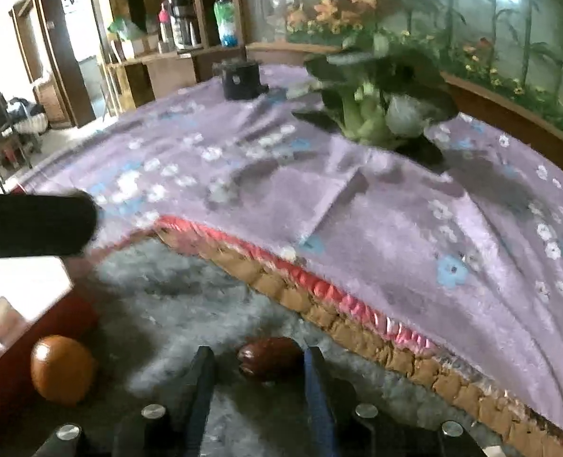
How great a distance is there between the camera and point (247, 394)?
10.9cm

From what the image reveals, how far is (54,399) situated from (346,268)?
0.169 m

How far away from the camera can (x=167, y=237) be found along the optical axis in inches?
6.98

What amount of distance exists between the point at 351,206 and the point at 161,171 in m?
0.176

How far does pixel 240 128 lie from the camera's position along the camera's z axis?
0.324 metres

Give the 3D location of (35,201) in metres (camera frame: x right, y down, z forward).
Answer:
(-0.065, -0.011, 0.058)

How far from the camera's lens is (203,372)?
92 millimetres

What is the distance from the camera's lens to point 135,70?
166.2 cm

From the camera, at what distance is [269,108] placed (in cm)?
37.5

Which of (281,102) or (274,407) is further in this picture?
(281,102)

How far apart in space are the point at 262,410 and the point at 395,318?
0.078m

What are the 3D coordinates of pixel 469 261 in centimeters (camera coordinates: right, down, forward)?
(12.8, 1.6, 16.9)

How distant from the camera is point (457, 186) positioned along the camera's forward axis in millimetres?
222

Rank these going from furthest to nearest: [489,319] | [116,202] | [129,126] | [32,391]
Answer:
[129,126], [116,202], [489,319], [32,391]

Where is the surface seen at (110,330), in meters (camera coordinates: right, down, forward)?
(-0.092, 0.052, 0.130)

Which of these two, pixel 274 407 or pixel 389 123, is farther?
pixel 389 123

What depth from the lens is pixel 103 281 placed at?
5.99 inches

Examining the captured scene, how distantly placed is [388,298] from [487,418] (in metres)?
0.084

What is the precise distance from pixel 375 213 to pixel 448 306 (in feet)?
0.280

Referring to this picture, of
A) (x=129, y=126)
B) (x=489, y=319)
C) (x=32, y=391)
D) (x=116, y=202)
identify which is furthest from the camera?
(x=129, y=126)

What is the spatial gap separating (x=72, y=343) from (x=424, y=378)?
163 millimetres

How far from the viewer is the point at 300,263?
0.160 metres

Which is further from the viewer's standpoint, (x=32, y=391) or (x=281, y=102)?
(x=281, y=102)
